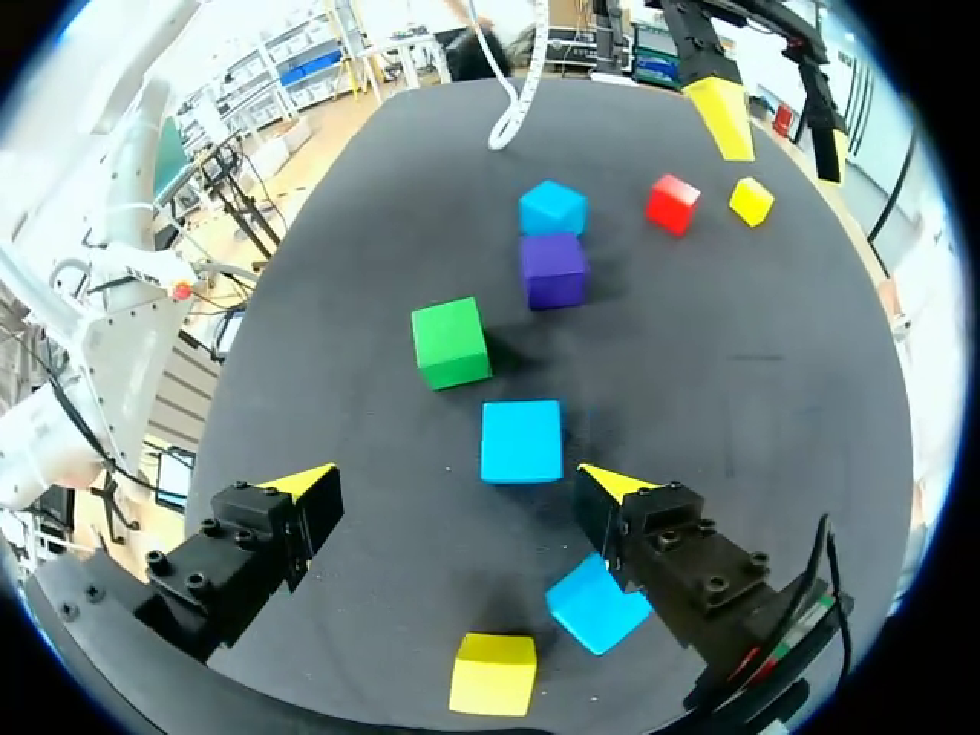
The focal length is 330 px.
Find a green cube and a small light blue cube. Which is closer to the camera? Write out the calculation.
Green cube: at (450, 345), depth ≈ 13.8 cm
Small light blue cube: at (522, 429), depth ≈ 11.7 cm
Depths: 11.7 < 13.8
Closer: small light blue cube
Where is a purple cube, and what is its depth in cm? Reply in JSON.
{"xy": [553, 259], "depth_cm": 15.1}
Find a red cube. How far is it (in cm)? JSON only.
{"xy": [671, 205], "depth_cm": 17.2}
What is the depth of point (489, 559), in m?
0.12
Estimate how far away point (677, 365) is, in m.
0.15
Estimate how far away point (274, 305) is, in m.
0.21
